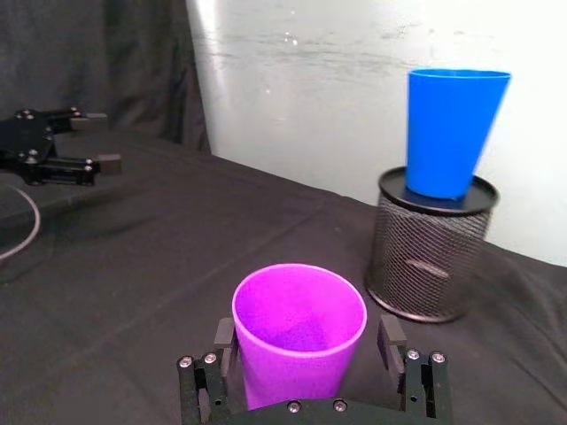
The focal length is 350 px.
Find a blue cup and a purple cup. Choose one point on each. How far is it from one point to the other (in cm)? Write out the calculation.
Blue cup: pixel (454, 104), depth ~ 21.2 cm
Purple cup: pixel (299, 314), depth ~ 17.0 cm
Gap across the image ~ 15.1 cm
Depth gap = 21.2 - 17.0 = 4.2 cm
Total distance = sqrt(gap across the image**2 + depth gap**2) = sqrt(15.1**2 + 4.2**2) = 15.7 cm
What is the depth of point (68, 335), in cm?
25.9
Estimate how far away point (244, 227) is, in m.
0.40
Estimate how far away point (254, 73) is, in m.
0.89
